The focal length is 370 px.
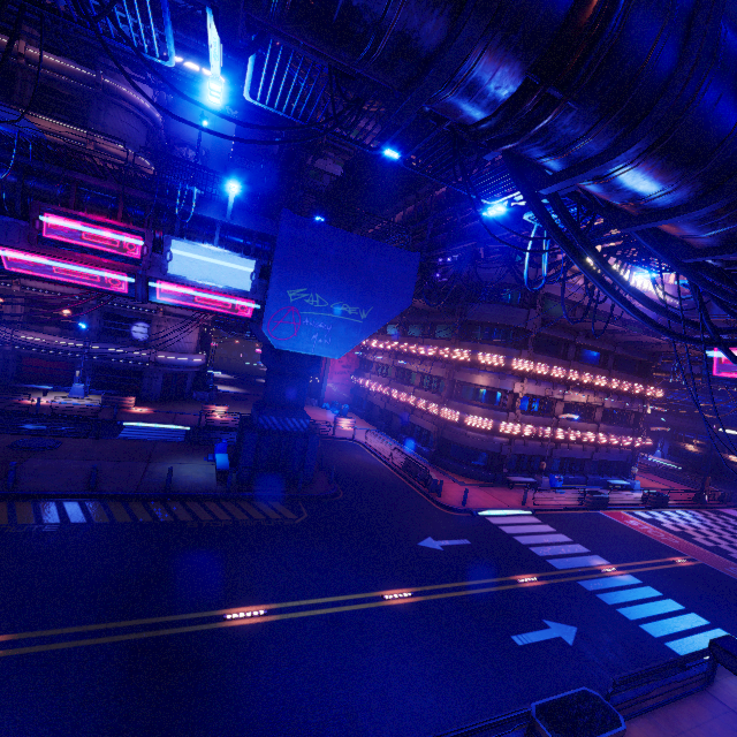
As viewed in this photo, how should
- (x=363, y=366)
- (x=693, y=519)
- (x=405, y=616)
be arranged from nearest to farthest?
(x=405, y=616) → (x=693, y=519) → (x=363, y=366)

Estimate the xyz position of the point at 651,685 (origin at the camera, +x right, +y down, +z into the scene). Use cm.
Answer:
(814, 913, 1061)

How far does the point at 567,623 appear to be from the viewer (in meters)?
13.0

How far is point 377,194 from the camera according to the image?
1026 inches

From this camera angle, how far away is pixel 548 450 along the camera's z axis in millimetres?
29531

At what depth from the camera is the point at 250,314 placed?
17.4 meters

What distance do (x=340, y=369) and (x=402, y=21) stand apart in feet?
146

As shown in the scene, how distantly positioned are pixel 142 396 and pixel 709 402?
7011cm

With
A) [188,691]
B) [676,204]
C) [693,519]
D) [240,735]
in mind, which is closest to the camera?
[676,204]

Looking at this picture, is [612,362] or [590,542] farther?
[612,362]

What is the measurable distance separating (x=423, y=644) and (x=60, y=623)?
9.68 m

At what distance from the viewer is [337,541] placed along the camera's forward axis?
15.7 metres

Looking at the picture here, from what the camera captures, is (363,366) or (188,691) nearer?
(188,691)

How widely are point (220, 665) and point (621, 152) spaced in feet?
40.5

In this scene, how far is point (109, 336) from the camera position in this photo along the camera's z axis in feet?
105

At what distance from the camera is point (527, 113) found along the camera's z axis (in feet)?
11.0

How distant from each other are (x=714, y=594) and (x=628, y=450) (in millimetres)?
18528

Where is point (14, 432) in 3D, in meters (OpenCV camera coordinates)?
(-19.73, 3.56, 20.53)

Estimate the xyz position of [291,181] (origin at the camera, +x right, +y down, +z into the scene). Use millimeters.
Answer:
(-6936, -16948, 33375)

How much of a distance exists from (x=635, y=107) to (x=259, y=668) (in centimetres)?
1244

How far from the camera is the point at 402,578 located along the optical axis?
13891 mm

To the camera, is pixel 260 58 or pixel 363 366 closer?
pixel 260 58

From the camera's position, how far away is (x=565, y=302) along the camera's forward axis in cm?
2912
